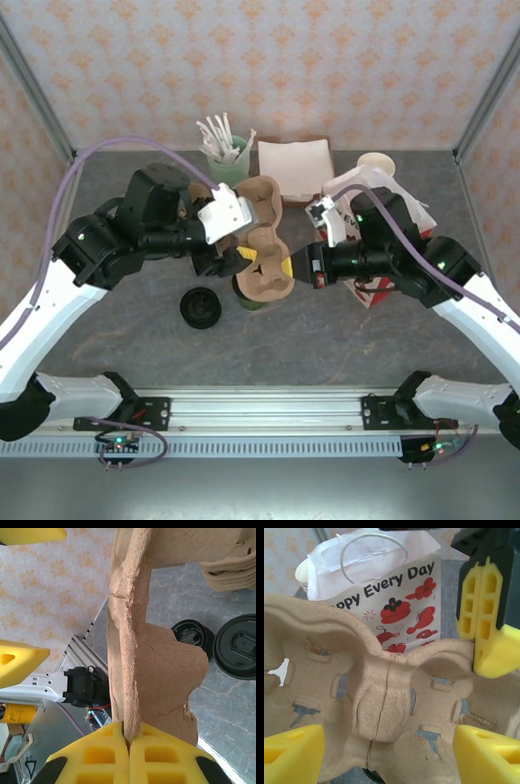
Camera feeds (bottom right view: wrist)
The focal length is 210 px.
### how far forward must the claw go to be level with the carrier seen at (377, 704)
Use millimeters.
I'd say 32 millimeters.

